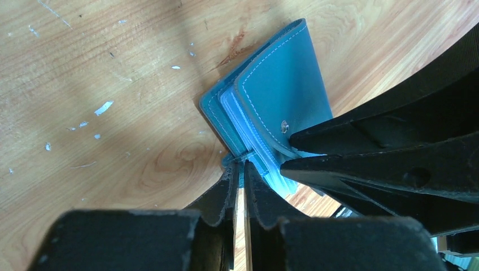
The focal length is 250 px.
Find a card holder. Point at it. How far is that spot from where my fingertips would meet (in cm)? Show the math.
Where the fingertips would meet: pixel (241, 166), depth ≈ 14.9 cm
Card holder: pixel (265, 103), depth ≈ 13.5 cm
Forward = object depth - fingertip depth = 13.5 - 14.9 = -1.4 cm
Right of the fingertips ≈ 1.3 cm
Down from the fingertips ≈ -3.7 cm
Straight-line distance = √(forward² + right² + down²) = √((-1.4)² + 1.3² + (-3.7)²) = 4.2 cm
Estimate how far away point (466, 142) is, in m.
0.08
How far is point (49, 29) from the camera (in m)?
0.09
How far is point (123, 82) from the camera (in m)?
0.11
